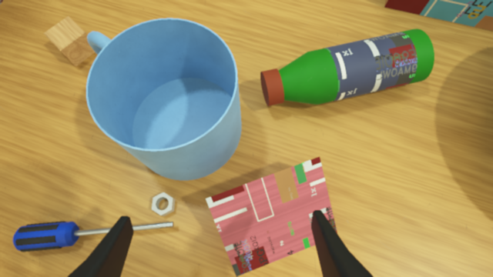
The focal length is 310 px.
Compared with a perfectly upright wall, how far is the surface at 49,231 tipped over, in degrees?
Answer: 84°.
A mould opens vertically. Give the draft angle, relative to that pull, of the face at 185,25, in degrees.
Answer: 0°.
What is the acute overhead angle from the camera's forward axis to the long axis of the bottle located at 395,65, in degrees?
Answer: 80°.
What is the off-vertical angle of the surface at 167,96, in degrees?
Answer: 90°.
